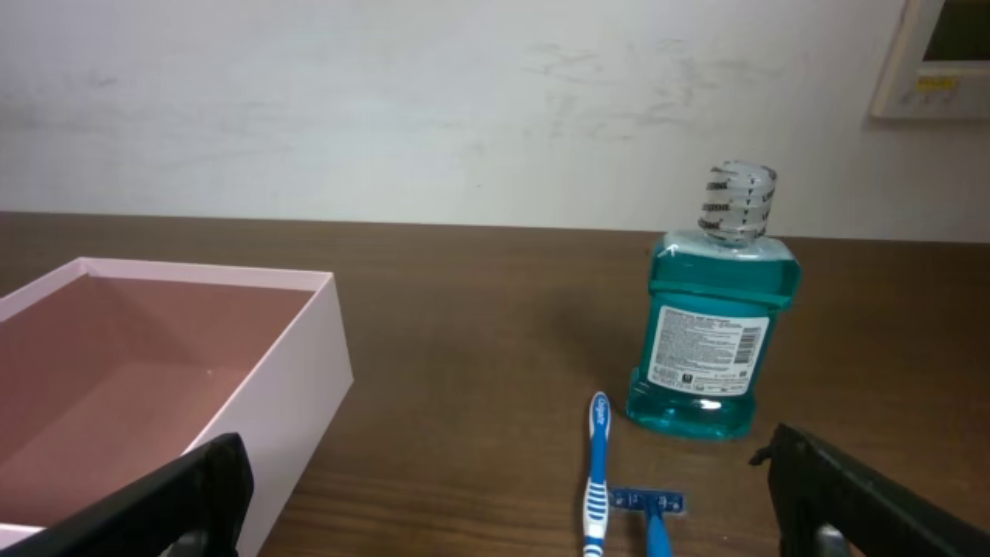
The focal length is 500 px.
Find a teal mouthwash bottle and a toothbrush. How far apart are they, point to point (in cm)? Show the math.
Teal mouthwash bottle: pixel (723, 269), depth ≈ 26.0 cm
Toothbrush: pixel (599, 412), depth ≈ 32.9 cm
Gap across the image ≈ 10.5 cm
Depth gap = 32.9 - 26.0 = 6.9 cm
Straight-line distance = sqrt(gap across the image^2 + depth gap^2) = sqrt(10.5^2 + 6.9^2) = 12.6 cm
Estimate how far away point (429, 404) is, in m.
0.352
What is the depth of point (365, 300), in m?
0.478
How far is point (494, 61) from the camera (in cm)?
54.6
